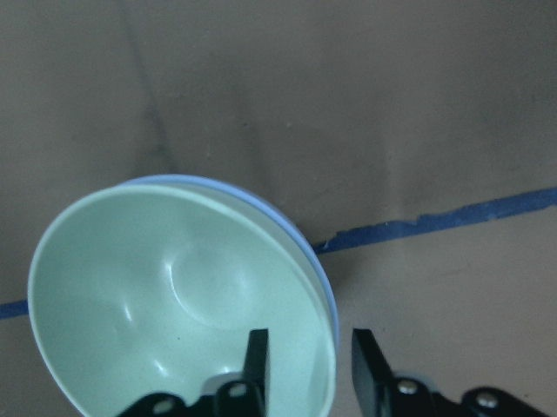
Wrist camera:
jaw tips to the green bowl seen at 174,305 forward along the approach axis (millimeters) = 64
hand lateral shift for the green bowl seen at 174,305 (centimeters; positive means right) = -7.1
